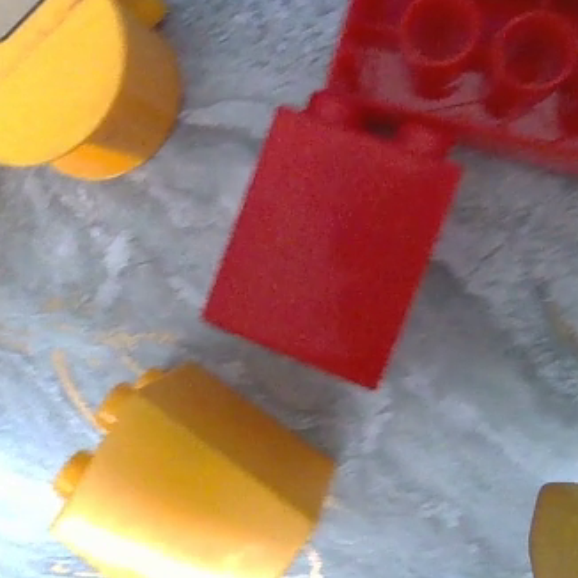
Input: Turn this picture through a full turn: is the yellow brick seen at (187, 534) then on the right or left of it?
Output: Left
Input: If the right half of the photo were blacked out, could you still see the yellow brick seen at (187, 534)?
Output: Yes
